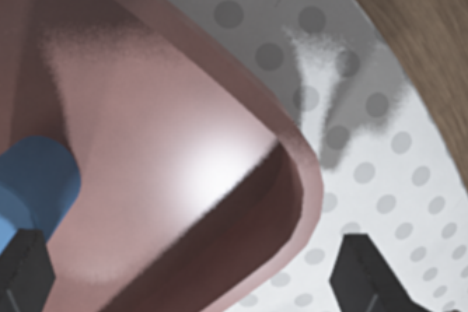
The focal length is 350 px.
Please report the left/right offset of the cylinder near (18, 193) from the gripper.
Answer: It comes to 6.2 cm left.
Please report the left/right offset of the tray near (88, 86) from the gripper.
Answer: It comes to 4.5 cm left.
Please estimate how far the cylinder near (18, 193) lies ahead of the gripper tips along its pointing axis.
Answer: About 0.7 cm along the axis.
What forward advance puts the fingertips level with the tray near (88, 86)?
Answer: 5.2 cm more.
